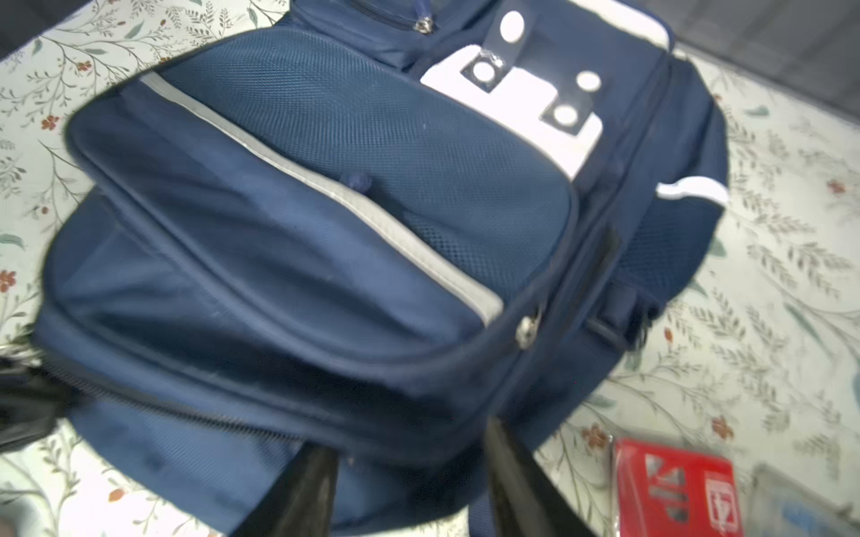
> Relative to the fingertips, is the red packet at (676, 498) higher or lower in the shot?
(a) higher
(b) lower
b
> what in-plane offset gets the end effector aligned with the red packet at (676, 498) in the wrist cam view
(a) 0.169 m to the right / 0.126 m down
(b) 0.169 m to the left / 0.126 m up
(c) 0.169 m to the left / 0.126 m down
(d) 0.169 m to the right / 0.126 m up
a
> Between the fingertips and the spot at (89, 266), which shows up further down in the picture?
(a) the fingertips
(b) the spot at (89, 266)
a
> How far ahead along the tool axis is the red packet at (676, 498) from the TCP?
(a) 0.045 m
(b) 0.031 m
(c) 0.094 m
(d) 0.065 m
a
